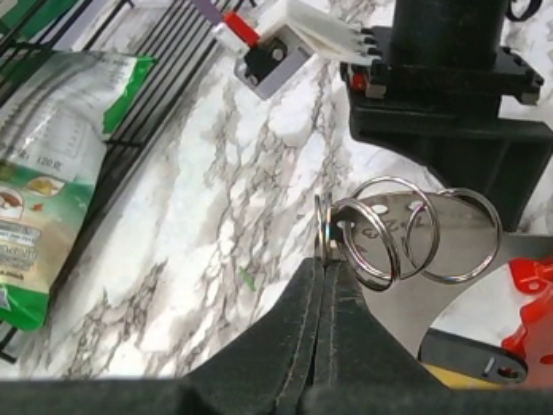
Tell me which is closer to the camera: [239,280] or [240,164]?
[239,280]

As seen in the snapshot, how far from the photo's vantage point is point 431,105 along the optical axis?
289 mm

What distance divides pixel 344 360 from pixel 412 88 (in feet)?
0.733

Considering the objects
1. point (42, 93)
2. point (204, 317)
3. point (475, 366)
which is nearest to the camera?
point (475, 366)

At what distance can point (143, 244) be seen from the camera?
0.543 m

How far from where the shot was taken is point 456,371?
18.6 centimetres

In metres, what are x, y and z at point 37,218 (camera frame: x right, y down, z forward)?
(-0.183, 0.008, 0.505)

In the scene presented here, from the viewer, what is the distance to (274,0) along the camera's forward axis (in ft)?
2.227

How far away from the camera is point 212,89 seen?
24.75 inches

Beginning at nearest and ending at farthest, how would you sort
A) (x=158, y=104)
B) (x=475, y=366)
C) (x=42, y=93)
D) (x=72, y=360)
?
1. (x=475, y=366)
2. (x=72, y=360)
3. (x=42, y=93)
4. (x=158, y=104)

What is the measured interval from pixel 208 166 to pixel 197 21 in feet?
0.720

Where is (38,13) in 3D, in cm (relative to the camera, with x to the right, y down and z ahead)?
(-18.4, -15.2, 50.7)

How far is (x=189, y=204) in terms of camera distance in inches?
21.56

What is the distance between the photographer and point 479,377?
0.607 feet

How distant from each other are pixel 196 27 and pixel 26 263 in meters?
0.336

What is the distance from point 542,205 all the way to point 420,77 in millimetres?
170

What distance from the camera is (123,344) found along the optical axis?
0.490 meters

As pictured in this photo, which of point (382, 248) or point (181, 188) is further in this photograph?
point (181, 188)

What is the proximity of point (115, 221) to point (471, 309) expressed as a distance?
0.449 m

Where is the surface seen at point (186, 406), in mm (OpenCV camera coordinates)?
(-5, 12, 39)

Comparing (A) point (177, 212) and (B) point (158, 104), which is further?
(B) point (158, 104)

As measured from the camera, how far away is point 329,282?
5.02 inches

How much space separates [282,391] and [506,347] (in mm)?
125
